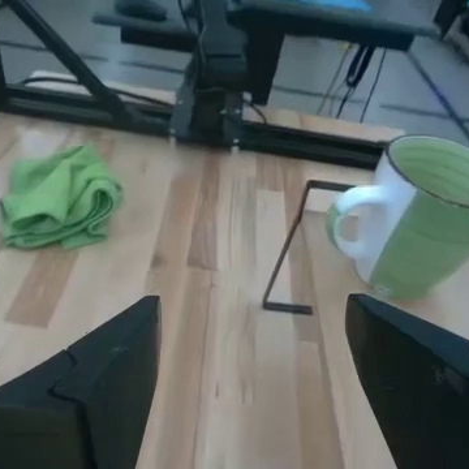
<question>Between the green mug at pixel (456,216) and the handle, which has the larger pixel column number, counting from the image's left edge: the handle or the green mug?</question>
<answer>The green mug.</answer>
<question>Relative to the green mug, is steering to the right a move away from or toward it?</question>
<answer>Toward.</answer>
